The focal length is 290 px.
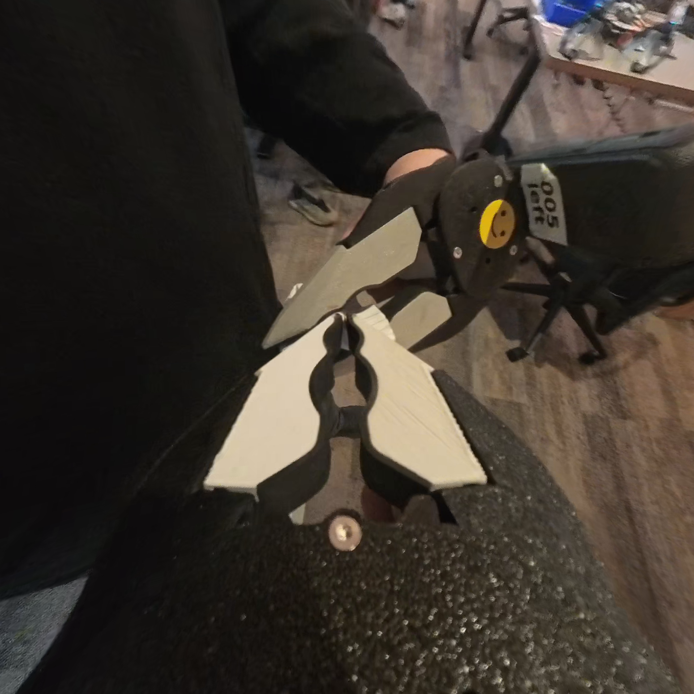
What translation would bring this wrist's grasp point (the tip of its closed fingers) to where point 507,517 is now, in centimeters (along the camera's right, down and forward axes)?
(3.2, 4.8, -9.5)

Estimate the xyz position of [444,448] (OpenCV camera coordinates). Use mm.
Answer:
(24, 25, 71)

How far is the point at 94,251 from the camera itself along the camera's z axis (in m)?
0.098

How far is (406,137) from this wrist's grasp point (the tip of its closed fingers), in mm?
160

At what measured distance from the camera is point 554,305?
128.7cm

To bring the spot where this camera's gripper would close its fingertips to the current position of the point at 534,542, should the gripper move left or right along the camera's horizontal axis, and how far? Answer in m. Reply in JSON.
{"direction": "right", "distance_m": 0.035}

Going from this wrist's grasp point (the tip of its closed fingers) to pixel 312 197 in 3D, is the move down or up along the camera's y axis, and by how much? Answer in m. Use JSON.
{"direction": "up", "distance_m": 0.794}

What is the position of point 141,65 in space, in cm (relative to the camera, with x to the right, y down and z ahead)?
(-7.6, -10.4, 10.7)

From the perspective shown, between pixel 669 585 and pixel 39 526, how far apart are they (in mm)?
1792

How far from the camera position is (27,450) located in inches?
3.64

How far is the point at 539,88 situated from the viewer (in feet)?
8.061

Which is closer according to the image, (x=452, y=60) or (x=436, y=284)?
(x=436, y=284)

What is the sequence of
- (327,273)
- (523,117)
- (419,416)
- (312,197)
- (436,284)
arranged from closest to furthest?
(419,416) → (327,273) → (436,284) → (312,197) → (523,117)

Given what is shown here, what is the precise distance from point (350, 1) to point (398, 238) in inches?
88.60

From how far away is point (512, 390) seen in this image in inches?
51.17

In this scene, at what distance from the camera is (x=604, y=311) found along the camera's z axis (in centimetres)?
101.0

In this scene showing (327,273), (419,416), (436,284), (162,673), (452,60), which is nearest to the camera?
(162,673)

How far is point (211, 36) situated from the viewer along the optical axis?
14.5cm

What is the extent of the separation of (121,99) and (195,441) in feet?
0.398

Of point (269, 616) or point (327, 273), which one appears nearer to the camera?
point (269, 616)

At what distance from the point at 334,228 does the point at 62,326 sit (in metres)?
1.594

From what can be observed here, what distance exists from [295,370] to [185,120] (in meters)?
0.125

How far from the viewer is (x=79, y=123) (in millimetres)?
91

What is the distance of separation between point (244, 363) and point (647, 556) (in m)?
1.681

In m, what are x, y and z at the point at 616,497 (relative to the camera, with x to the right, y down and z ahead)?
(1.079, 0.603, 1.164)

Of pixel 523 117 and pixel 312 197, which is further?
pixel 523 117

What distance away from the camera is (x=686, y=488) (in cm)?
121.1
